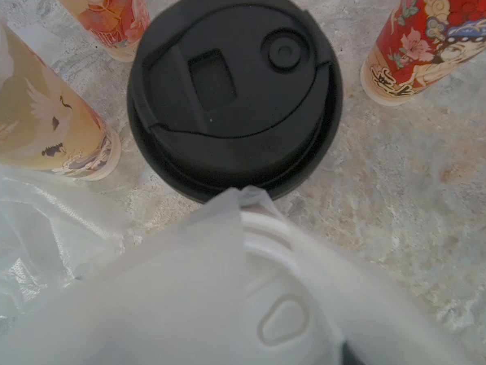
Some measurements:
Please find the distance between the black-lidded red cup at (233, 94) and the gripper's fingertips. Use cm.
8.4cm
